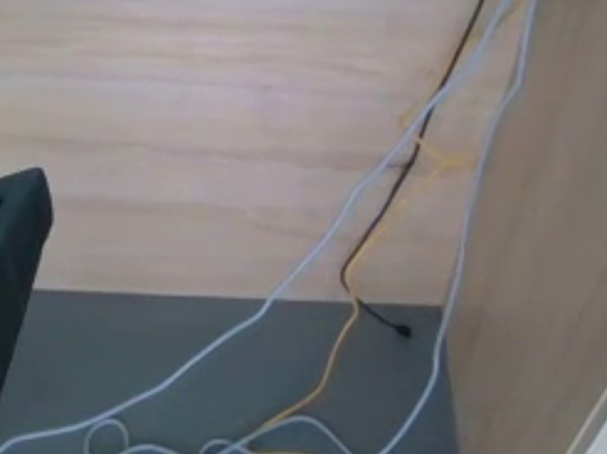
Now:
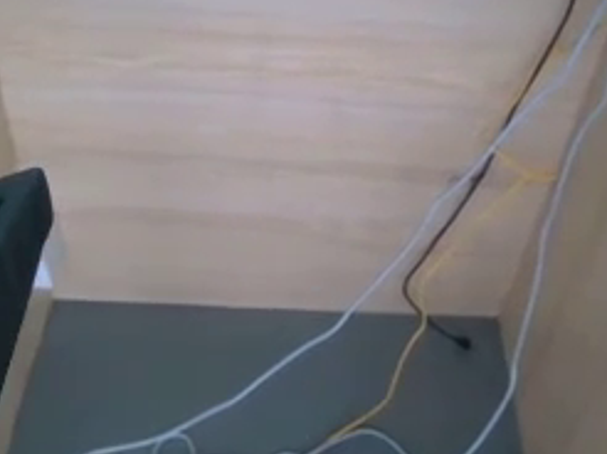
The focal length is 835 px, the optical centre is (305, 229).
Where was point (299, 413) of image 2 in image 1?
[234, 400]
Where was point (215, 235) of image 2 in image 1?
[152, 223]
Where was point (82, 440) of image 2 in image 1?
[16, 426]
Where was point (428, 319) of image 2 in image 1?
[362, 307]
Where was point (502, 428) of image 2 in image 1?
[428, 414]
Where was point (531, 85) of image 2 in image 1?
[452, 71]
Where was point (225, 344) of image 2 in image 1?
[165, 331]
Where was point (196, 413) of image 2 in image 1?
[131, 399]
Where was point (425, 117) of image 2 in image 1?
[350, 104]
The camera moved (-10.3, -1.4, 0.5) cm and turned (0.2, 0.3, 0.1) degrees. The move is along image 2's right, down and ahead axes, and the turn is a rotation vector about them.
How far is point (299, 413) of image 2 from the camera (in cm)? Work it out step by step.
Same point in image 1: (234, 400)
Lens distortion: small
With the camera's turn undone = (234, 400) rotated by (-0.2, -0.3, -0.1) degrees = (230, 403)
Disparity in x = 230 - 299 = -69 px
Pixels from centre = 230 - 305 = -75 px
Depth = (focal length * move right - pixels from centre * move ahead) / disparity = (835 * (-10.3) - (-75) * 0.5) / (-69) = (-8600.5 - (-37.5)) / (-69) = -8563 / (-69) = 124.1 cm
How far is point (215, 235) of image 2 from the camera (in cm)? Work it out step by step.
Same point in image 1: (152, 223)
Lens distortion: small
With the camera's turn undone = (152, 223) rotated by (-0.2, -0.3, -0.1) degrees = (147, 226)
Disparity in x = 147 - 215 = -68 px
Pixels from centre = 147 - 305 = -158 px
Depth = (focal length * move right - pixels from centre * move ahead) / disparity = (835 * (-10.3) - (-158) * 0.5) / (-68) = (-8600.5 - (-79)) / (-68) = -8521.5 / (-68) = 125.3 cm
